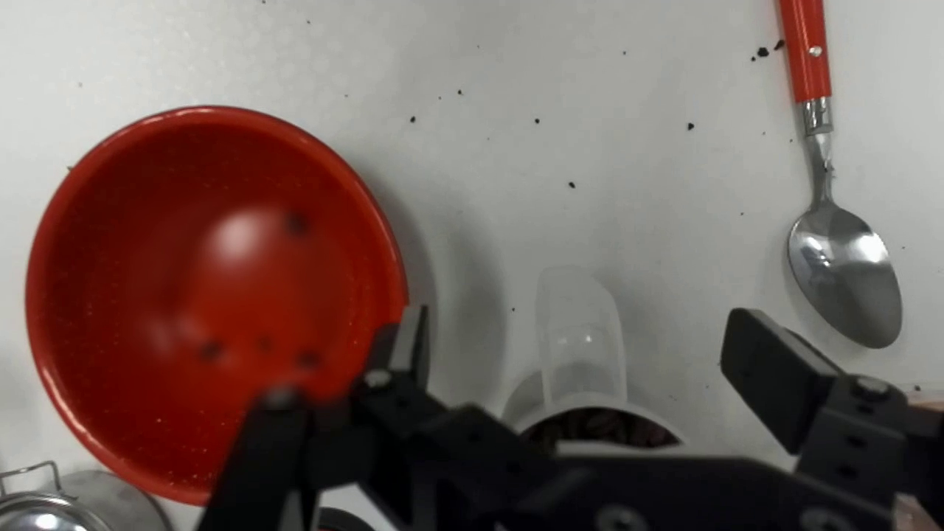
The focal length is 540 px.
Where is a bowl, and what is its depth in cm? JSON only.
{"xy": [217, 279], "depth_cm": 28.0}
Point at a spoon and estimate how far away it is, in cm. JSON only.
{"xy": [837, 253], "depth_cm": 23.6}
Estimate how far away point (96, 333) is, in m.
0.255
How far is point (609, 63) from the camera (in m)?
0.252
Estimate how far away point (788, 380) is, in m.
0.130
